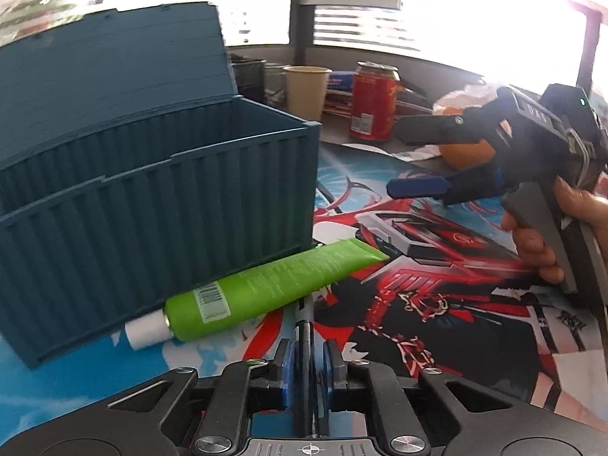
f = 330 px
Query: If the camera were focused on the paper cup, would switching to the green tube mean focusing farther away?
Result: No
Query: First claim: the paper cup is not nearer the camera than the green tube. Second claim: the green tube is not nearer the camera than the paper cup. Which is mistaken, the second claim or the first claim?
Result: The second claim
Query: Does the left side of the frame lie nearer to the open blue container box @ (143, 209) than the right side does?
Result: Yes
